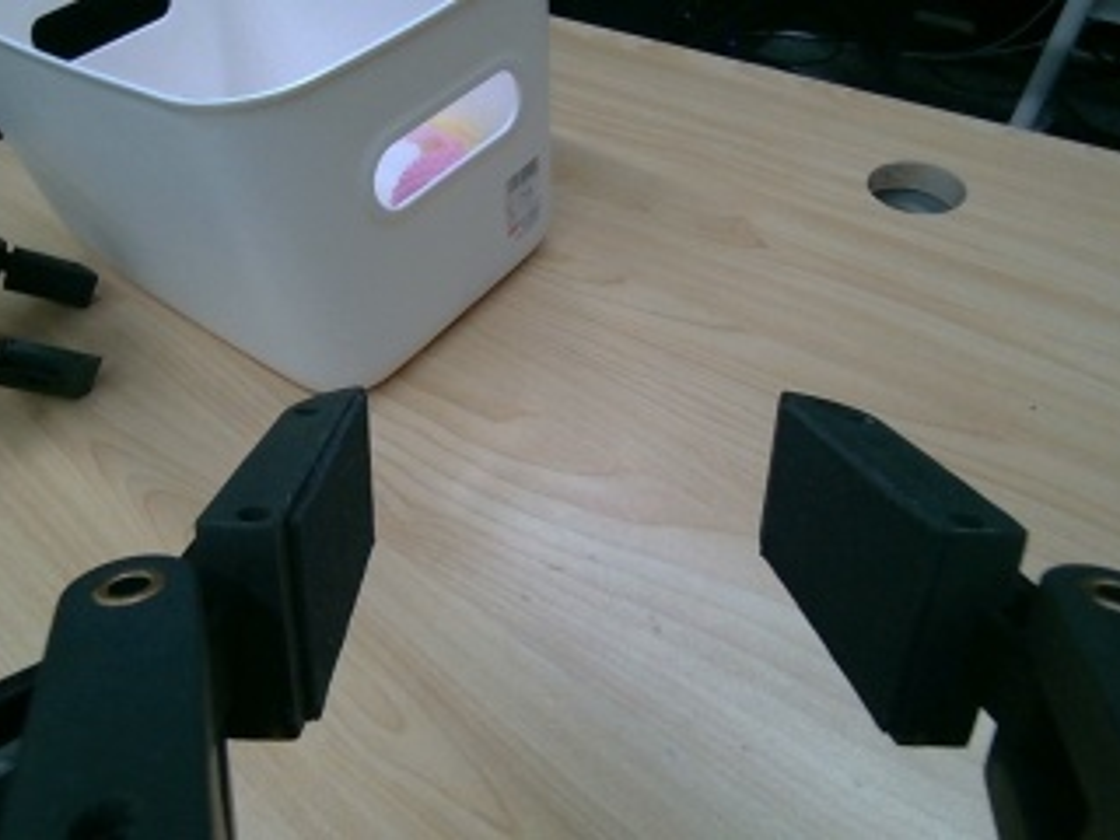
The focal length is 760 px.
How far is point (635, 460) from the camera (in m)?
0.31
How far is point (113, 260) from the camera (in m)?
0.40
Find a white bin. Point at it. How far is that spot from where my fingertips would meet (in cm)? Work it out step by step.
Where the fingertips would meet: pixel (566, 464), depth ≈ 11.2 cm
White bin: pixel (236, 145), depth ≈ 23.7 cm
Ahead = object depth - fingertip depth = 23.7 - 11.2 = 12.5 cm
Right of the fingertips ≈ -9.3 cm
Down from the fingertips ≈ -9.2 cm
Total distance = √(ahead² + right² + down²) = √(12.5² + (-9.3)² + (-9.2)²) = 18.1 cm
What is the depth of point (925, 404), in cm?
31.6
